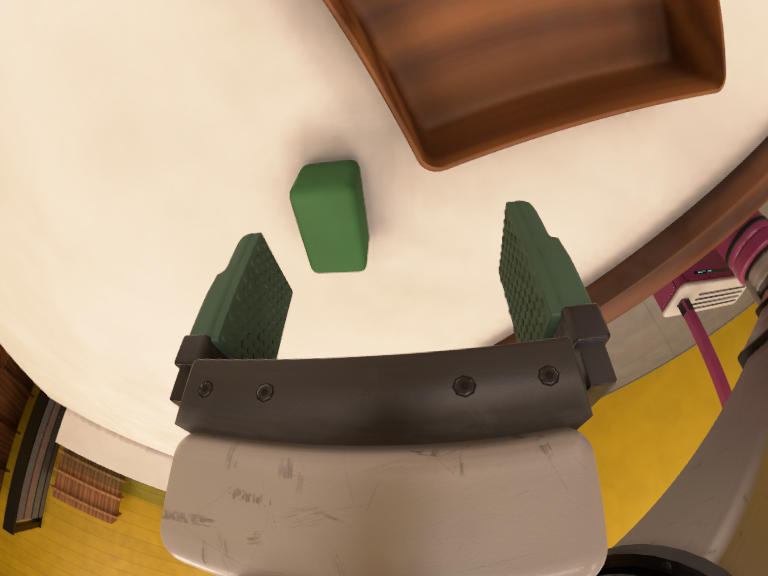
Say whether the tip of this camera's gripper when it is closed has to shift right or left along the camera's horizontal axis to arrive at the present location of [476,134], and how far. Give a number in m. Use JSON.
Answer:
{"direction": "right", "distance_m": 0.047}

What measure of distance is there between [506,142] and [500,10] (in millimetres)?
81

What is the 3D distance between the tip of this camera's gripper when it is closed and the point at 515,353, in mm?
78

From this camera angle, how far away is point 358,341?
1.180 ft

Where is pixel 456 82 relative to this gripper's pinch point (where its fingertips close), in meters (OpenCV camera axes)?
(0.040, -0.101, 0.024)

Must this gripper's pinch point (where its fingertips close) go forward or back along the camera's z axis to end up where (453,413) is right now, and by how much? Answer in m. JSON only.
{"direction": "back", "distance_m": 0.073}

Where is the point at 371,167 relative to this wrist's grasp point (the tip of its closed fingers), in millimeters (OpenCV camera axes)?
(-9, -64, 72)

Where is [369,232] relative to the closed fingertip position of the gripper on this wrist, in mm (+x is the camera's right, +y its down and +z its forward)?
(-12, -27, 114)

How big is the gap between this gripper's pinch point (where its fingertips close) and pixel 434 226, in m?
0.118

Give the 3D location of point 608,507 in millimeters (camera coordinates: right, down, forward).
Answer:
(2537, 2481, 2445)

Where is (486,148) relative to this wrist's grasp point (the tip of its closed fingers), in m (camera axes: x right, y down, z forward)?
(0.047, -0.050, 0.006)

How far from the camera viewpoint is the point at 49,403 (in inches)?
65.72

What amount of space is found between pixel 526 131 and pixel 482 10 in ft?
0.244

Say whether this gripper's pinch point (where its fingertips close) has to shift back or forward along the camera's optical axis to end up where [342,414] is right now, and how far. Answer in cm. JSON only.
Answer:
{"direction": "back", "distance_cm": 6.9}

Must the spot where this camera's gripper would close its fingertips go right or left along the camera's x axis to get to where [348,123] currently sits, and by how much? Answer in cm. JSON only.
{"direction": "left", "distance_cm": 2.2}

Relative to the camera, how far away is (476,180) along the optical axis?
20.7 centimetres

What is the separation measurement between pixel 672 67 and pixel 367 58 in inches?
7.50

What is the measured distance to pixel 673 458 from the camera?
2102 mm

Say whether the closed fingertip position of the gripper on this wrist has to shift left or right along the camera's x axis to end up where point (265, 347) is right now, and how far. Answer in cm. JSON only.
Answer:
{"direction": "left", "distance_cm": 4.6}

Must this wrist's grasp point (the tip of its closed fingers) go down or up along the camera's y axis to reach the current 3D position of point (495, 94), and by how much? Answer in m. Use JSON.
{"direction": "up", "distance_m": 0.097}
